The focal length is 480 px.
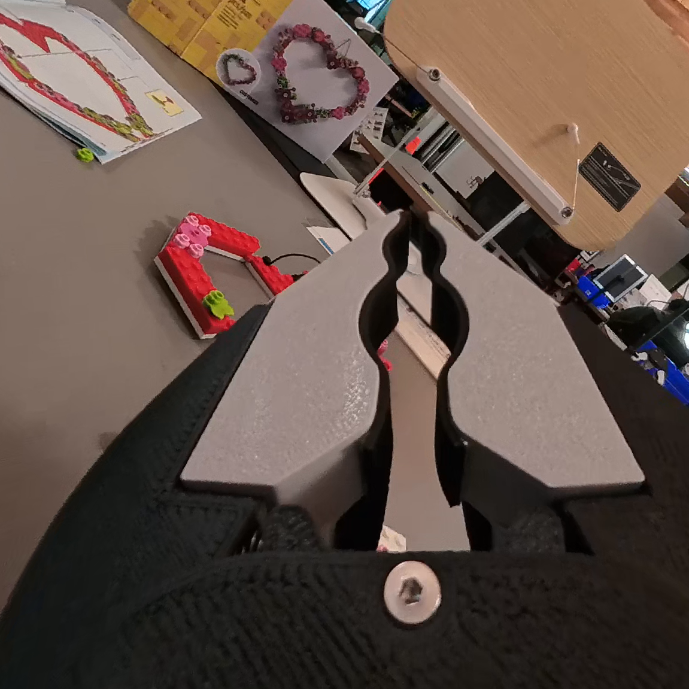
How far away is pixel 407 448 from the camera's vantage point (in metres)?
0.301

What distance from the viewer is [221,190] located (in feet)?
1.150

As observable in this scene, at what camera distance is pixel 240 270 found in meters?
0.301

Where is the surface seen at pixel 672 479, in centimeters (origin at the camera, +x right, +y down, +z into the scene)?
(4.4, 1.8, 6.3)

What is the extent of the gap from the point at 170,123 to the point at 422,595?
39.1cm

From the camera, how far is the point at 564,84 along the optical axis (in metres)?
0.429

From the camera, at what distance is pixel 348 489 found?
0.254 feet

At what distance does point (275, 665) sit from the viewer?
53mm

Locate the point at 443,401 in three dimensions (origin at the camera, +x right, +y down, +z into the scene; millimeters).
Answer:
(16, 8, 77)

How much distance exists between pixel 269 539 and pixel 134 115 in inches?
13.78

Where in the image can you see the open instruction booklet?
(29, 38)

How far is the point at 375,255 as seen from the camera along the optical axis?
110mm

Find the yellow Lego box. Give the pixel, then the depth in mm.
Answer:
(240, 6), 447 mm

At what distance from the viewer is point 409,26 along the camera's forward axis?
1.355ft

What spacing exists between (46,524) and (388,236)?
12.2cm

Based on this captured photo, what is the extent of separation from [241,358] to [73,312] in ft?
0.467
